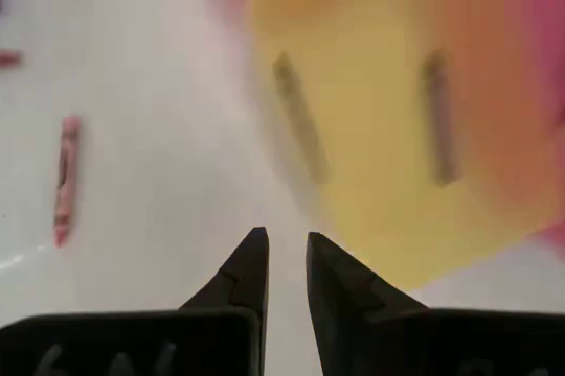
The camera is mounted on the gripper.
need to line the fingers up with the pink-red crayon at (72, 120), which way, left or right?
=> left
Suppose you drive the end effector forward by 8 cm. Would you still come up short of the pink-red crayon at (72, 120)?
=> yes
